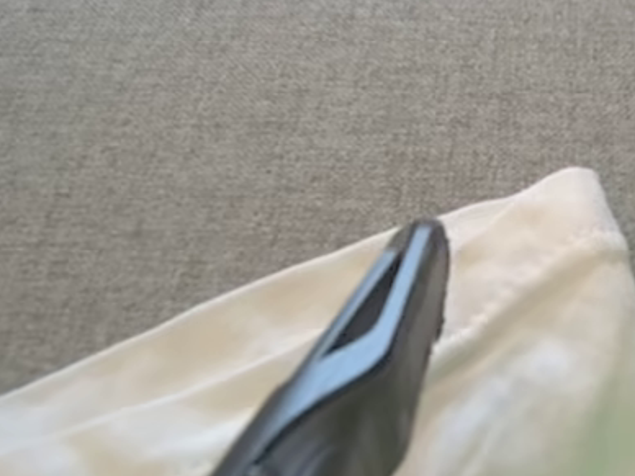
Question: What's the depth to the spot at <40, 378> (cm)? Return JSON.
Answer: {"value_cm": 15.5}

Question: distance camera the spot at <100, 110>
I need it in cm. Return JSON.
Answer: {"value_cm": 18.8}

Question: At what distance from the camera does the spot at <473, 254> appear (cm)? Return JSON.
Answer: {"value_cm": 14.1}

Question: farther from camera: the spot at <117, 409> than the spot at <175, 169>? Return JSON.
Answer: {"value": false}

